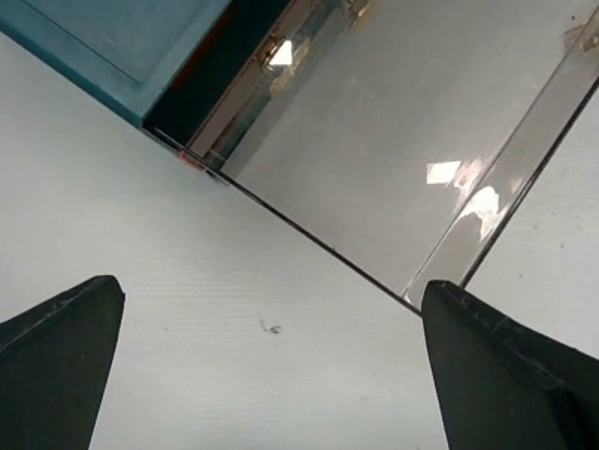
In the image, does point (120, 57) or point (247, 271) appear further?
point (247, 271)

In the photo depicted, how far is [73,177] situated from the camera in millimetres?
463

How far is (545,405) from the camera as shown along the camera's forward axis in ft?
0.26

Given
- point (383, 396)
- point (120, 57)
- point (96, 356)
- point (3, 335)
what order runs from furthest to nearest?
point (383, 396) → point (120, 57) → point (96, 356) → point (3, 335)

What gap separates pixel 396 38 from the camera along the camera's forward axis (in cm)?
46.4

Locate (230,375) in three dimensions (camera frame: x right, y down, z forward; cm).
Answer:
(-5.3, 11.7, 45.3)

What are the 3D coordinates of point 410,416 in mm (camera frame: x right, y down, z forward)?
(85, 147, 449)

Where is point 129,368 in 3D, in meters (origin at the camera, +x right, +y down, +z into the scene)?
(-0.133, 0.112, 0.454)

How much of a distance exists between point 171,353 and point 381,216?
19.6 centimetres

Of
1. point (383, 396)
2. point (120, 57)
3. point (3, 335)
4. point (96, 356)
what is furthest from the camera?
point (383, 396)

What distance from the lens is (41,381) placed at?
0.339 ft

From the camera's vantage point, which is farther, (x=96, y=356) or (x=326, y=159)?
(x=326, y=159)

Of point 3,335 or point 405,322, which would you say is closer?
point 3,335

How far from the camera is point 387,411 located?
0.45 m

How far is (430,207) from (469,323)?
13.89 inches

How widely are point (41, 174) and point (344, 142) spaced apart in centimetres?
24.3

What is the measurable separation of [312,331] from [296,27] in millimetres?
226

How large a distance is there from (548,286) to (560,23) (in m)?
0.21

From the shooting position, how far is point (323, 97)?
46.2 cm

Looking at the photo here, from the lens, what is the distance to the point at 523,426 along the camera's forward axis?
0.288 ft

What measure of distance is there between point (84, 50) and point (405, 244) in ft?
0.97

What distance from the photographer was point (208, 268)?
1.500 feet

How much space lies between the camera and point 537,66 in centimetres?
46.1
